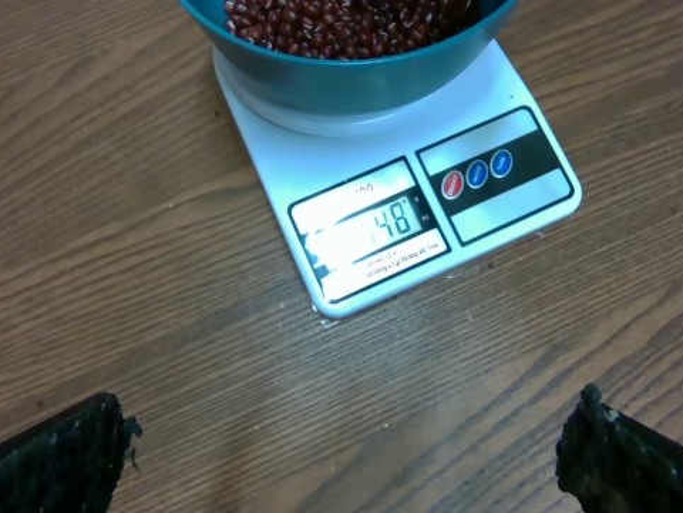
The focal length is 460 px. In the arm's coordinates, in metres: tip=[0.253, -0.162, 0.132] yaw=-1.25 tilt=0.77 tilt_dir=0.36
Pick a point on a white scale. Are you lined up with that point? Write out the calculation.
White scale: at (406, 187)
Going straight down, the gripper lands at: (359, 412)
Error right in the picture ≈ 0.023 m
Error up in the picture ≈ 0.110 m
Picture right, in the arm's axes = (cos(yaw), sin(yaw)) = (cos(-1.25), sin(-1.25)) = (0.315, -0.949)
Picture up, in the arm's axes = (-sin(yaw), cos(yaw)) = (0.949, 0.315)
Move = error right × picture right + error up × picture up = 0.023 × (0.315, -0.949) + 0.110 × (0.949, 0.315) = (0.112, 0.013) m
Target = tip + move = (0.253, -0.162) + (0.112, 0.013) = (0.365, -0.149) m
Length of the move = √(0.112² + 0.013²) = 0.113 m
Lined up (within 0.02 m)? 0.113 ≥ 0.02, so no
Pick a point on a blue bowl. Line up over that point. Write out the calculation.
Blue bowl: at (372, 84)
Going straight down, the gripper lands at: (359, 412)
Error right in the picture ≈ 0.005 m
Error up in the picture ≈ 0.122 m
Picture right, in the arm's axes = (cos(yaw), sin(yaw)) = (cos(-1.25), sin(-1.25)) = (0.315, -0.949)
Picture up, in the arm's axes = (-sin(yaw), cos(yaw)) = (0.949, 0.315)
Move = error right × picture right + error up × picture up = 0.005 × (0.315, -0.949) + 0.122 × (0.949, 0.315) = (0.117, 0.034) m
Target = tip + move = (0.253, -0.162) + (0.117, 0.034) = (0.370, -0.128) m
Length of the move = √(0.117² + 0.034²) = 0.122 m
Lined up before the move (within 0.02 m)? 0.122 ≥ 0.02, so no
